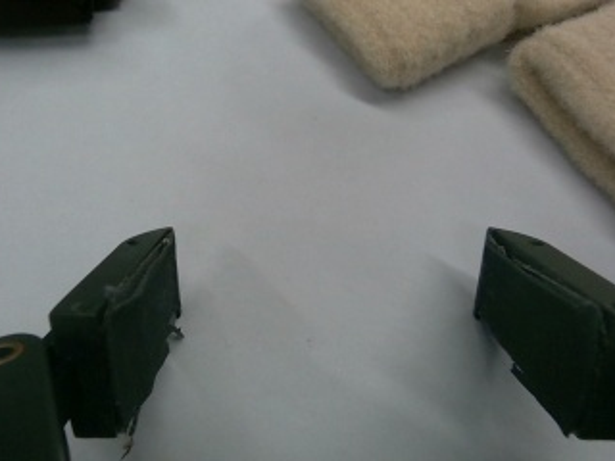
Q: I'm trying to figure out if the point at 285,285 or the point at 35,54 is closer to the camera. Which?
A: The point at 285,285
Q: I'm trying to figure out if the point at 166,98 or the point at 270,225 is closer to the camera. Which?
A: The point at 270,225
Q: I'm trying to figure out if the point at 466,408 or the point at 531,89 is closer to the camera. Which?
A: The point at 466,408
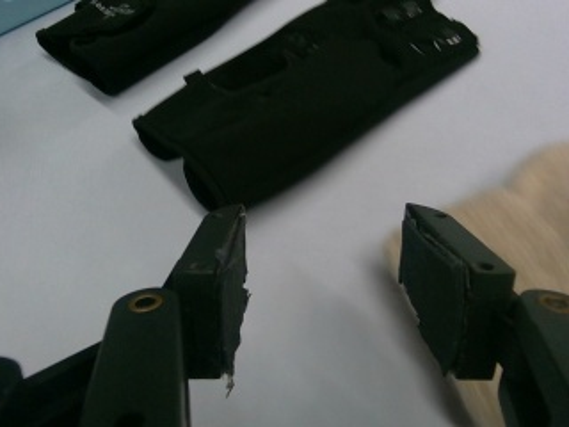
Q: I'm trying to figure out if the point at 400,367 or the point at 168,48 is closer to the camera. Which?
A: The point at 400,367
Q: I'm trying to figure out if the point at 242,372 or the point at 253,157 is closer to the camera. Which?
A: The point at 242,372
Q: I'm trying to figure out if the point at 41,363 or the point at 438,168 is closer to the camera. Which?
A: The point at 41,363
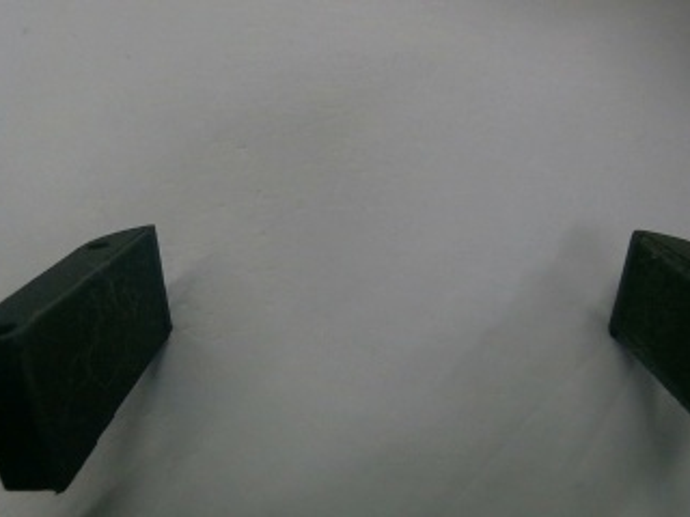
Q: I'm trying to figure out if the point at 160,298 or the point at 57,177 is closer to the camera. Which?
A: The point at 160,298
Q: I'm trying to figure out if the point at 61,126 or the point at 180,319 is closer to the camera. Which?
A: The point at 180,319
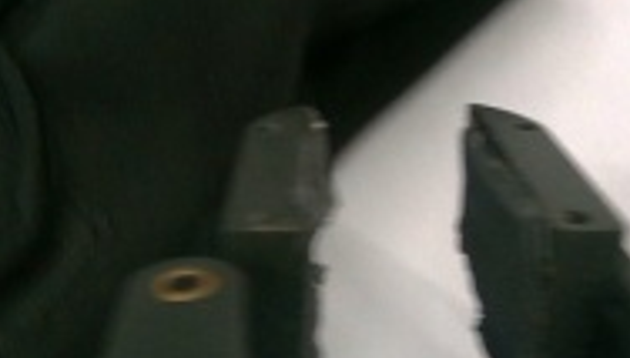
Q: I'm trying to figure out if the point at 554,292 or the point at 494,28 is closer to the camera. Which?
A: The point at 554,292
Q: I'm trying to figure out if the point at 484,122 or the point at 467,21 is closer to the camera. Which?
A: The point at 484,122
